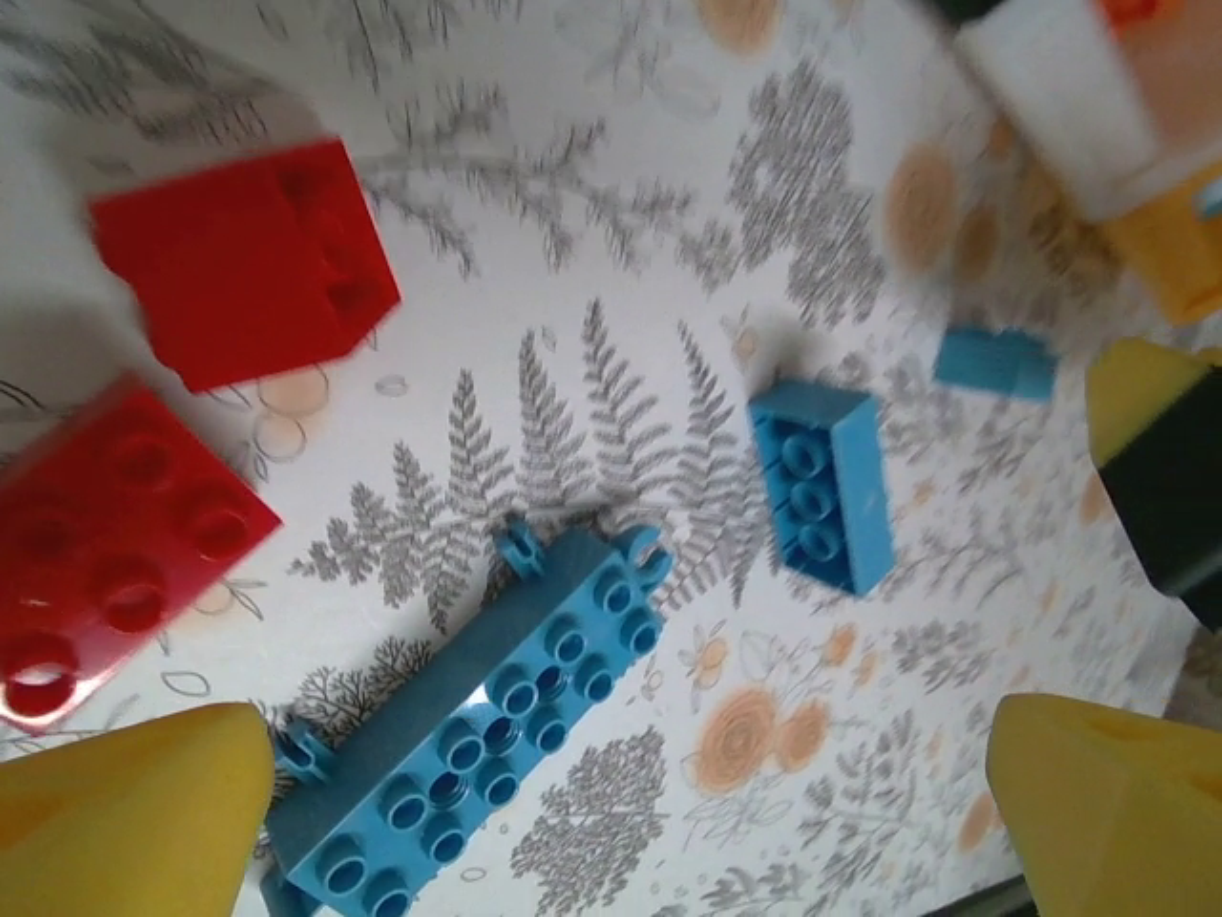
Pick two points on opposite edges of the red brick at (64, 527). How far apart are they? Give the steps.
Real size ~ 3.1 cm
Endpoints: (15, 469), (155, 633)
Size in pixels = sqrt((155 - 15)**2 + (633 - 469)**2) = 216 px
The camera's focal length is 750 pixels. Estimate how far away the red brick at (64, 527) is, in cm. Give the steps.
Depth = focal length * real size / size in pixels = 750 * 3.1 / 216 = 10.8 cm
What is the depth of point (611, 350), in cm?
18.7
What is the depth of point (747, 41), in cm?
18.9
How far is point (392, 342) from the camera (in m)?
0.15
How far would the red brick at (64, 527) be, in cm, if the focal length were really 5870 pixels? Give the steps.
Depth = focal length * real size / size in pixels = 5870 * 3.1 / 216 = 84.2 cm
